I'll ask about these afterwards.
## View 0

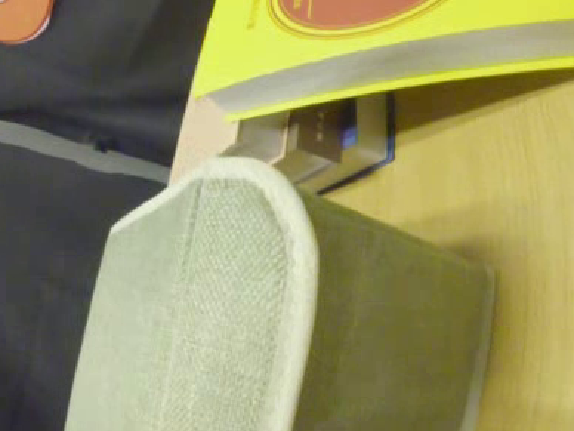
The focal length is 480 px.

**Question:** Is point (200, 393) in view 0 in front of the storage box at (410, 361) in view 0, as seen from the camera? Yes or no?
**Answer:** yes

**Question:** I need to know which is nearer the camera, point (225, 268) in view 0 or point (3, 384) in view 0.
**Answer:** point (225, 268) in view 0

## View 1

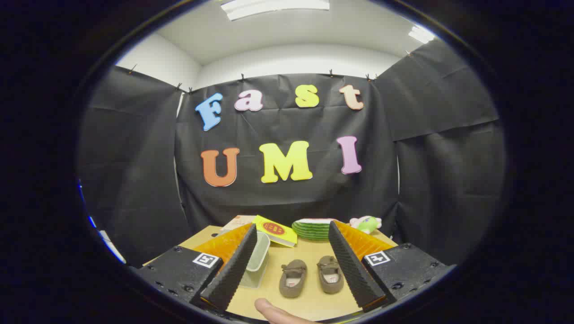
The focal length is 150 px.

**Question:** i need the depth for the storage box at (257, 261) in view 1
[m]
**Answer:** 0.415 metres

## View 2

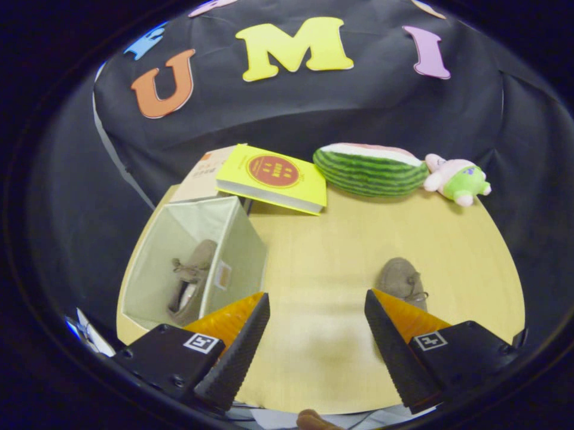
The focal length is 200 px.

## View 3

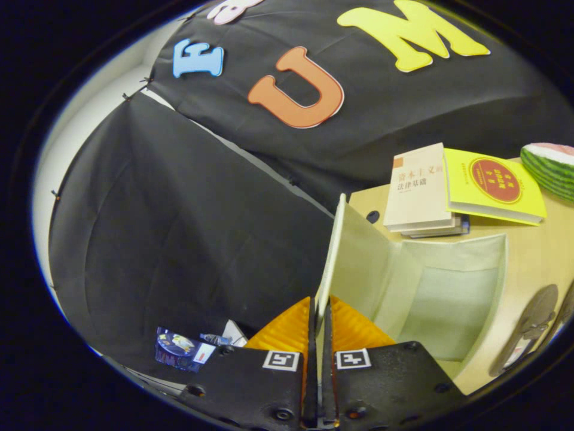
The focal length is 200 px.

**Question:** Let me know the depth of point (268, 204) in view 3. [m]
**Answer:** 0.922 metres

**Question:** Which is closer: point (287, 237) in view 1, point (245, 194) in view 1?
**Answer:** point (287, 237) in view 1

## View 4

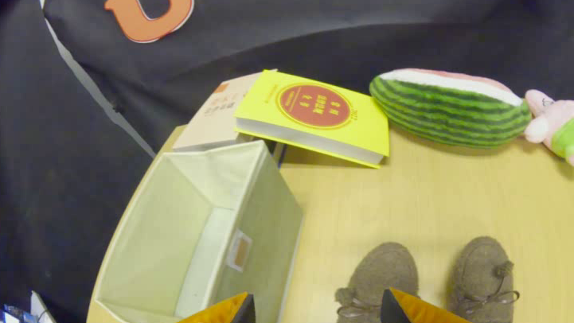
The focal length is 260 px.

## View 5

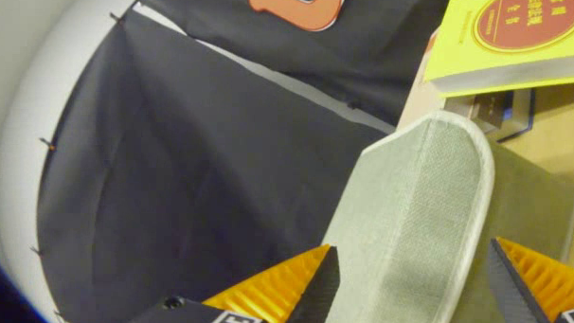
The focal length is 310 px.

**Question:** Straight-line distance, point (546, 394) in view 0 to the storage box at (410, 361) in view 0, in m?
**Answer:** 0.079 metres

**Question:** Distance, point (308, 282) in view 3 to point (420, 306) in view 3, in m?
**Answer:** 0.776 metres

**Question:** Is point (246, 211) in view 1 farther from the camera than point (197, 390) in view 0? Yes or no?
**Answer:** yes

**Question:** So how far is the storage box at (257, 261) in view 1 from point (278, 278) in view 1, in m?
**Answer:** 0.120 metres

